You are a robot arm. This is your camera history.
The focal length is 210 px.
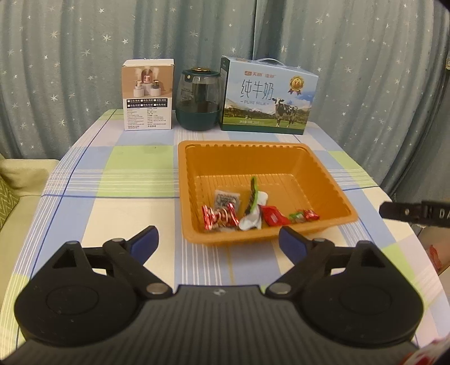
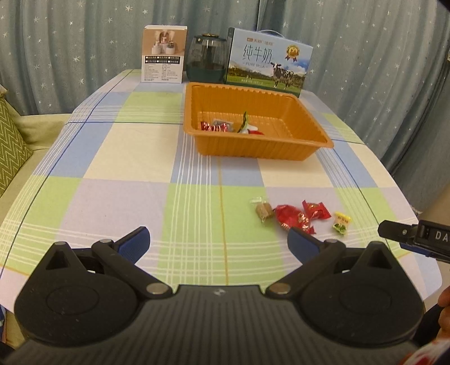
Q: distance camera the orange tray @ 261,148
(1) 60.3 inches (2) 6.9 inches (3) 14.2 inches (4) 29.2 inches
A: 3
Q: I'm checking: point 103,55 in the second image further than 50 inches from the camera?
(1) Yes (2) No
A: 2
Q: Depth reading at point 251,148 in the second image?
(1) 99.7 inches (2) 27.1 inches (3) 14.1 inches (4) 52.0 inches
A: 3
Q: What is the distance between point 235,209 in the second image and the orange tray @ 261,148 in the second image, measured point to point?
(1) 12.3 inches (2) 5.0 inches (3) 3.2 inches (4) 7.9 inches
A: 2
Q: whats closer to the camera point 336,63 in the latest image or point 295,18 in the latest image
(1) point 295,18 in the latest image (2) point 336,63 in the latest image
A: 1
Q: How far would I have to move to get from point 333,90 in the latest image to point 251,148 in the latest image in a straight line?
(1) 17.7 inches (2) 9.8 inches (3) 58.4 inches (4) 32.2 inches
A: 4
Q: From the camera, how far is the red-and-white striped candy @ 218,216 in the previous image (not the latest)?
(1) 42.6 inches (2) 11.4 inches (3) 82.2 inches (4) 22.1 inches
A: 2
